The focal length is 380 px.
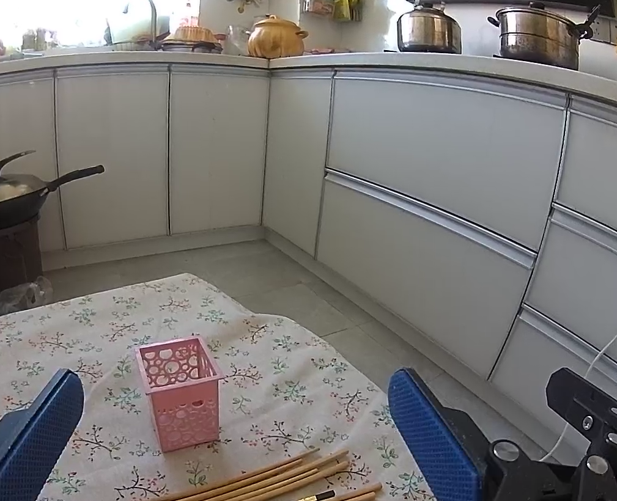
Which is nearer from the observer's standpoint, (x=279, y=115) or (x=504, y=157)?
(x=504, y=157)

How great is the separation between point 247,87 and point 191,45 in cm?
30.6

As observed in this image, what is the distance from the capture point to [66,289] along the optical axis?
1.07m

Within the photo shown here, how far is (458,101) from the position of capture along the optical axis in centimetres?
77.7

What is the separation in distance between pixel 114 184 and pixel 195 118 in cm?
38.1

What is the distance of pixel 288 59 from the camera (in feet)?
4.04

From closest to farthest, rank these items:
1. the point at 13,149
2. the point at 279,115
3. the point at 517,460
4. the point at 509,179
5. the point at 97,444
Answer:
the point at 517,460
the point at 97,444
the point at 509,179
the point at 13,149
the point at 279,115

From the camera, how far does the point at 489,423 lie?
30.78 inches

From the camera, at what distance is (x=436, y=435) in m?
0.09

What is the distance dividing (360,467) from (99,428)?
304mm

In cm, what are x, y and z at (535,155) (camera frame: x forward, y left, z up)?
(65.1, -47.1, 19.4)

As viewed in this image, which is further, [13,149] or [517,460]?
[13,149]

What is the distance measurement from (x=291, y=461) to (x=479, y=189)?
0.68 m

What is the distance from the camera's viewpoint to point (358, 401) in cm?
46.8

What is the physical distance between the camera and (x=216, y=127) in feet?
4.40

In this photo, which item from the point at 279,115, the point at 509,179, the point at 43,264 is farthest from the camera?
the point at 279,115

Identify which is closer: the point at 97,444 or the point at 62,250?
the point at 97,444

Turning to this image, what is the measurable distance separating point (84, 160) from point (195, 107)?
0.44 metres

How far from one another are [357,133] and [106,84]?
0.83m

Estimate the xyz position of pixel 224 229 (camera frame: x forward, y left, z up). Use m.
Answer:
(1.533, 0.347, 0.089)

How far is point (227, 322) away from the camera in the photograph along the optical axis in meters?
0.59

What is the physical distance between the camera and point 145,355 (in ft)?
1.19

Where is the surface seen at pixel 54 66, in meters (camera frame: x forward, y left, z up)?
(0.907, 0.782, 0.621)
